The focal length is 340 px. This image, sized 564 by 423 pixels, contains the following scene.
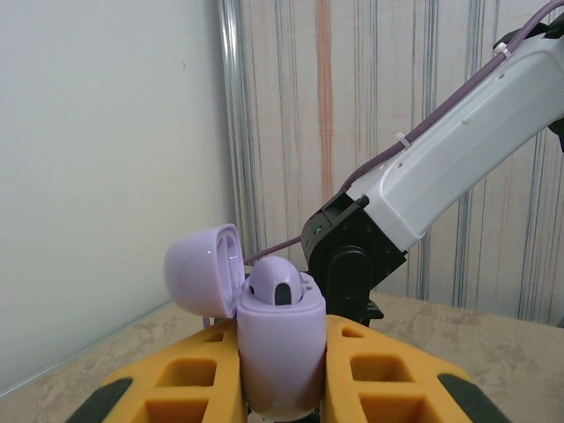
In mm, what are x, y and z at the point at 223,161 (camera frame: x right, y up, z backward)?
(-157, 136, -982)

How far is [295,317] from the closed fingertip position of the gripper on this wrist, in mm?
29

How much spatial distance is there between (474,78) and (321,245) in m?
0.172

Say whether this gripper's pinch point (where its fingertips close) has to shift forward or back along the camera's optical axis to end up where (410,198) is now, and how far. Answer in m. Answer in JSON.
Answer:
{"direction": "forward", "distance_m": 0.161}

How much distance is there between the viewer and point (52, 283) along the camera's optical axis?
629 millimetres

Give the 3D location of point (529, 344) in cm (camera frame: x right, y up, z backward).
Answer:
(39.8, -21.4, -53.9)

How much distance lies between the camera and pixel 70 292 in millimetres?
656

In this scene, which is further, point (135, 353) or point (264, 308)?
point (135, 353)

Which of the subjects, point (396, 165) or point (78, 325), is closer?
point (396, 165)

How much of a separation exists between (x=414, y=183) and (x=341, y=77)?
0.577 meters

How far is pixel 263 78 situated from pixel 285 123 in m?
0.126

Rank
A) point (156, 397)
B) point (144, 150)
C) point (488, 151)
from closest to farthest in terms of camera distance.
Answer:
point (156, 397), point (488, 151), point (144, 150)

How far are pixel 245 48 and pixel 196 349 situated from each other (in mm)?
911

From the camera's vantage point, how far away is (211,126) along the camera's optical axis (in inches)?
36.65

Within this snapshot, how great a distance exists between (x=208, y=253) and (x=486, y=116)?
0.248 meters

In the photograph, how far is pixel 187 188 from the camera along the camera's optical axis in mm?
879

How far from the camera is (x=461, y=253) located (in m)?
0.702

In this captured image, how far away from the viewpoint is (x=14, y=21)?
0.540 metres

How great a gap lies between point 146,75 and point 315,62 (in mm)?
378

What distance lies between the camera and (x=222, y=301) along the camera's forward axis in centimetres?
7.5

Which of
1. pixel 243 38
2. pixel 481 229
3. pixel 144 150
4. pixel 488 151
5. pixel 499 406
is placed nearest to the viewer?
pixel 488 151

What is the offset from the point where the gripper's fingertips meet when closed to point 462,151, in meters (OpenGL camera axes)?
(0.134, 0.077, -0.156)

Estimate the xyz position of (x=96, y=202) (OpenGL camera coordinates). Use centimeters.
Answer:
(-36.4, 1.4, -68.3)

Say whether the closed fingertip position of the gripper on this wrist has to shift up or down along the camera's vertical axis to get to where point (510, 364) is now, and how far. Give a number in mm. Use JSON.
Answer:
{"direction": "down", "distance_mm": 193}

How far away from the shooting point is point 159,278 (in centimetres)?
83.1

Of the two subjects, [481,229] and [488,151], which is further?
[481,229]

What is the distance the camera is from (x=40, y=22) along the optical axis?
570 millimetres
